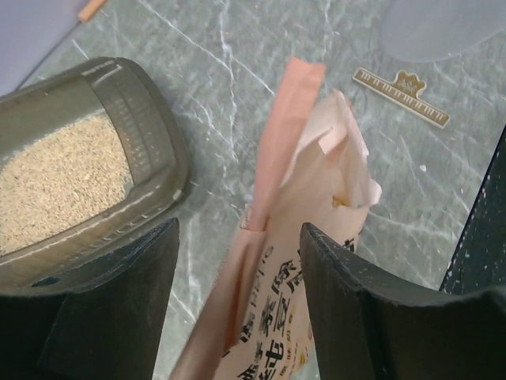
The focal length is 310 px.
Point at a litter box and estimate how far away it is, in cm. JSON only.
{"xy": [113, 86], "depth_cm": 41.6}
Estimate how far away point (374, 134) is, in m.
0.441
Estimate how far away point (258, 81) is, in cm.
49.1
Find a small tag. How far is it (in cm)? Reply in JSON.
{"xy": [405, 90], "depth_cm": 45.0}
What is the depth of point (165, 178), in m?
0.357
